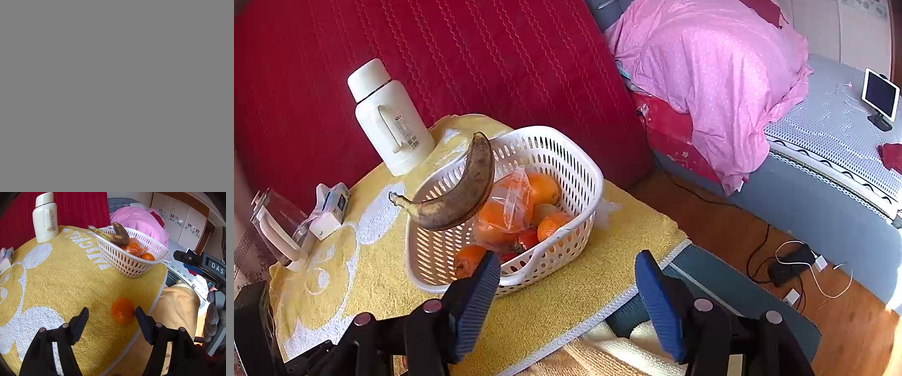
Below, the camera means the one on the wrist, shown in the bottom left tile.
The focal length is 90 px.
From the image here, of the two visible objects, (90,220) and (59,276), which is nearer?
(59,276)

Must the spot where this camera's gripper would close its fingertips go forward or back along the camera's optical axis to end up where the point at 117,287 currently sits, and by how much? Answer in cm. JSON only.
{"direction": "forward", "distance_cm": 4.1}

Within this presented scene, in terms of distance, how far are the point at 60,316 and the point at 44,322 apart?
0.04m

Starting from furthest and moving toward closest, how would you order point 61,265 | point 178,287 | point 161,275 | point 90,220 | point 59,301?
point 90,220, point 161,275, point 61,265, point 178,287, point 59,301

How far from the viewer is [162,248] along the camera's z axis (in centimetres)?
19.8

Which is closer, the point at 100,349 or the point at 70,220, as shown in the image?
the point at 100,349

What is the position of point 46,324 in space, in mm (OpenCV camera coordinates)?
(-111, 66, 103)

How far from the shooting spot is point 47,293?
0.451ft

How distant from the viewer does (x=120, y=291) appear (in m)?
0.17

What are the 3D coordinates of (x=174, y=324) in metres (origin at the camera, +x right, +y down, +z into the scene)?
(0.122, 0.077, 0.125)

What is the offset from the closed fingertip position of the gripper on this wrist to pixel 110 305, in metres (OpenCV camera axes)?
(-0.004, 0.000, 0.015)

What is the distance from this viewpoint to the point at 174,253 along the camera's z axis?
0.12 metres

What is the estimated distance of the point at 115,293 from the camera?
162mm

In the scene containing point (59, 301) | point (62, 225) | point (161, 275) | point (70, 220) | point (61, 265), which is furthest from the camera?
point (70, 220)

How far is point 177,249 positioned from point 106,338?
6.545 ft

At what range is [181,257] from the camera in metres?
0.11

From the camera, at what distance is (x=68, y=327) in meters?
0.07

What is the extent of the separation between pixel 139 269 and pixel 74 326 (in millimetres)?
131

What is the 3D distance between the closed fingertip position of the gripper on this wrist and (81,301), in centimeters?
5.4

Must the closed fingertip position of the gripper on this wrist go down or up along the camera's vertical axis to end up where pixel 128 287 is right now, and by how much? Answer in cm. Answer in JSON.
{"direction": "up", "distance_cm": 3.0}

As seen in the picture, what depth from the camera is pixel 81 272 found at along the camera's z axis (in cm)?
18.1

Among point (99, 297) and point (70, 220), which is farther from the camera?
point (70, 220)

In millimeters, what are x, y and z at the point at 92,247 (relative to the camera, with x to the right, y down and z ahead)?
(-62, -118, 248)

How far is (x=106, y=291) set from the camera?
16.2 centimetres

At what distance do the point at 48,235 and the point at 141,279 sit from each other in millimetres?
409

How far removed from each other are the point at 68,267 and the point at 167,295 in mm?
236

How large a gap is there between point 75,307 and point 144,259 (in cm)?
13.2
